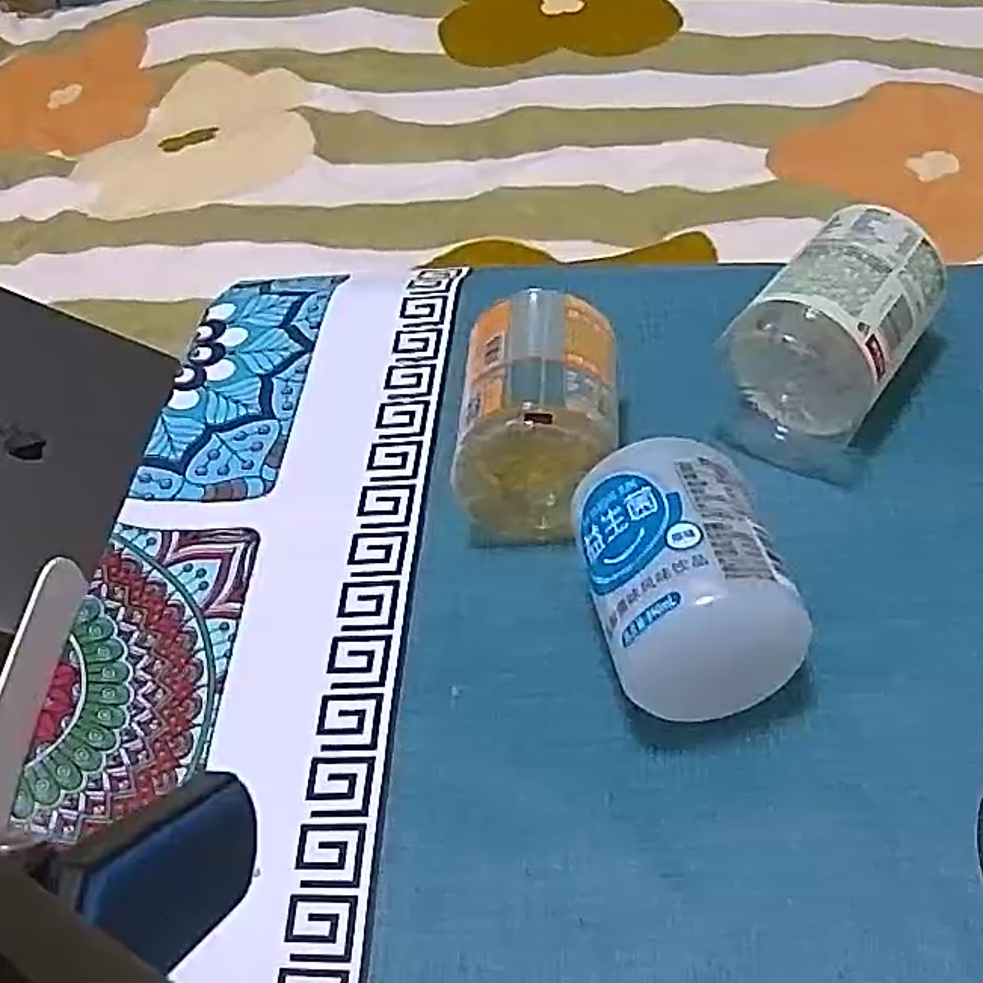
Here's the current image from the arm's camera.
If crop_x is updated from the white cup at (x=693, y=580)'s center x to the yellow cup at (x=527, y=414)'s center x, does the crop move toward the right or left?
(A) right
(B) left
B

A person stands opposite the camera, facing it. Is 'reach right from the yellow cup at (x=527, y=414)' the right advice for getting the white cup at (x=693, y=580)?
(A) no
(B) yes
A

